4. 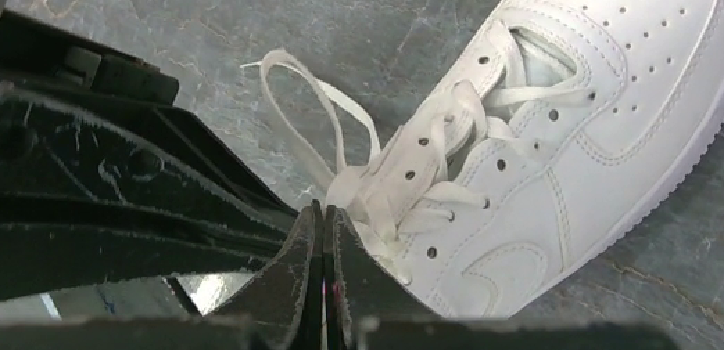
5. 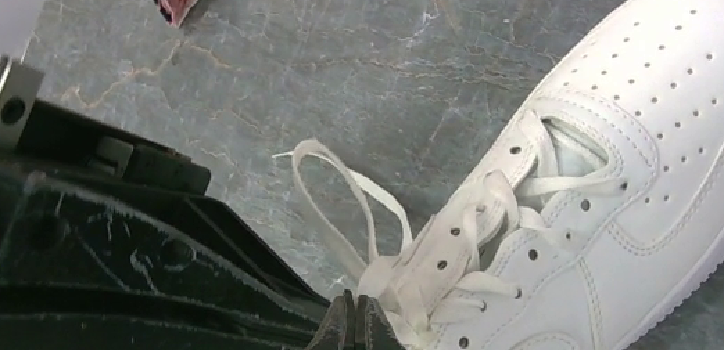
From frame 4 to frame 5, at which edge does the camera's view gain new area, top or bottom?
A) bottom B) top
B

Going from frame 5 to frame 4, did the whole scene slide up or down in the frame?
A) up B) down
A

